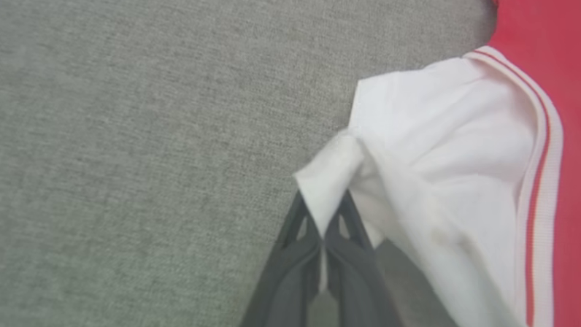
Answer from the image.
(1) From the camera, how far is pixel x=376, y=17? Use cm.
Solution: 18.5
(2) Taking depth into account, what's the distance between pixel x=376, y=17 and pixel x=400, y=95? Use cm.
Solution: 5.9
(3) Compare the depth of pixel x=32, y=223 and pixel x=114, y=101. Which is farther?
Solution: pixel x=114, y=101
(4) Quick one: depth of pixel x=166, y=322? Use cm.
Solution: 11.2
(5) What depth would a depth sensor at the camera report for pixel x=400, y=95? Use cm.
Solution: 15.0
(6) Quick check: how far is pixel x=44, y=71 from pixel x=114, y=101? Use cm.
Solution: 3.0
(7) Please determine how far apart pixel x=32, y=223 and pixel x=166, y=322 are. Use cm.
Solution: 5.3
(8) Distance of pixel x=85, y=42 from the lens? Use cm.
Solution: 15.2
